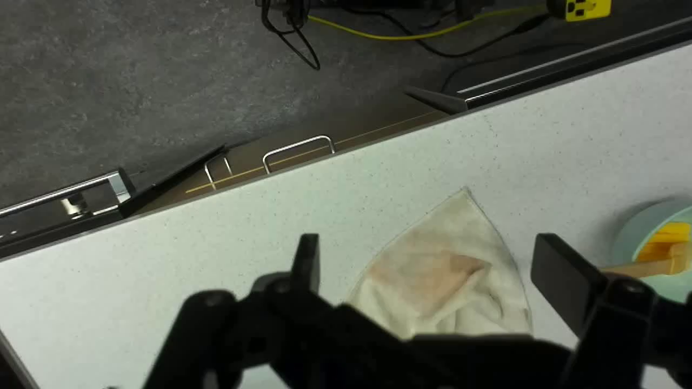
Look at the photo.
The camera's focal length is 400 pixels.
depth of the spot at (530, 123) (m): 0.447
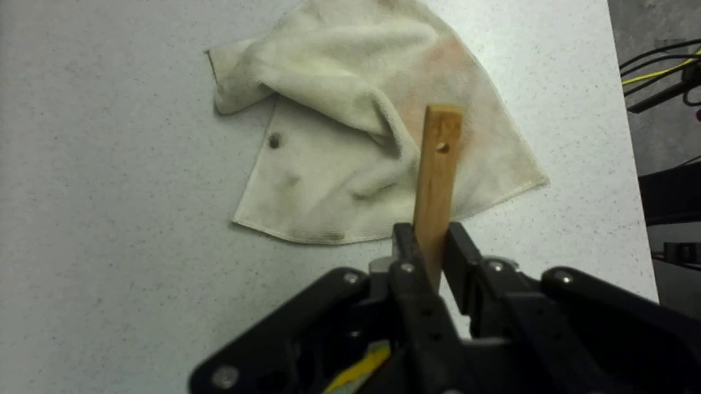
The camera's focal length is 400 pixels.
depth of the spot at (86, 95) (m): 0.377
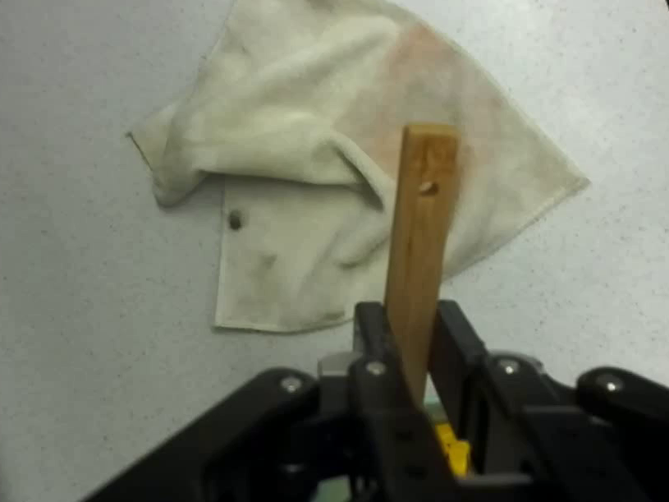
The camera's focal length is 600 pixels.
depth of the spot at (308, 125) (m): 0.411
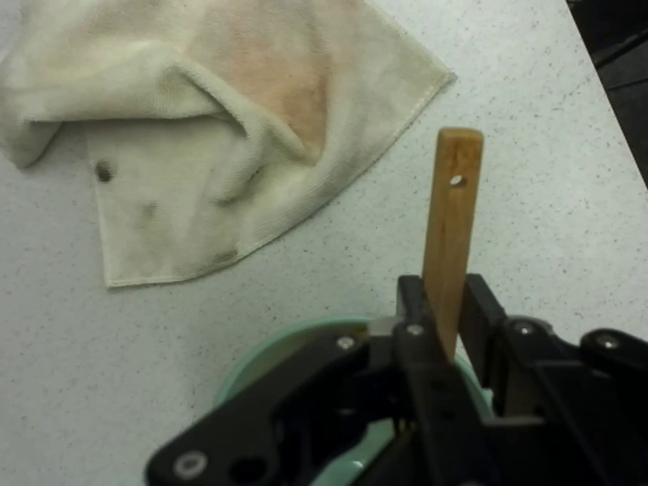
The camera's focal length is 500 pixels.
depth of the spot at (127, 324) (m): 0.372
